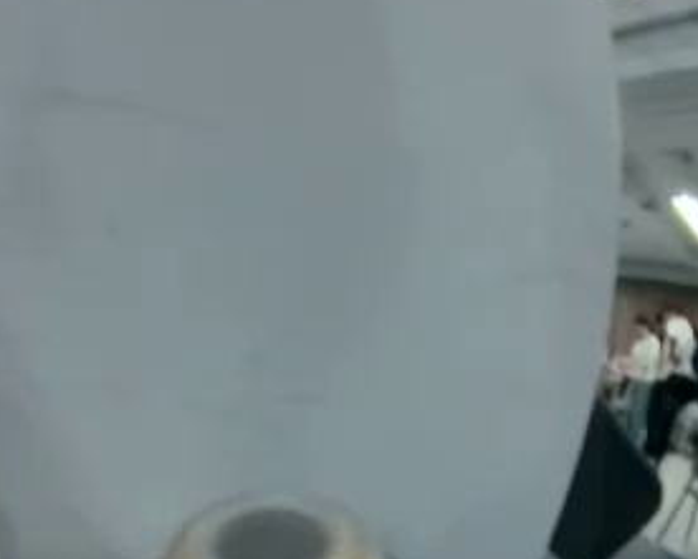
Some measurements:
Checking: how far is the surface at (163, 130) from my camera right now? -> Roughly 166 mm.
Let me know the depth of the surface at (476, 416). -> Roughly 279 mm.
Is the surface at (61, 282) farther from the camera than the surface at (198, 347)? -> No.
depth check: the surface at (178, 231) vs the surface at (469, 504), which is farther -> The surface at (469, 504).
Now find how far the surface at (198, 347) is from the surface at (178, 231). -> Roughly 55 mm.
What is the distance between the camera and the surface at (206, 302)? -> Roughly 172 mm.
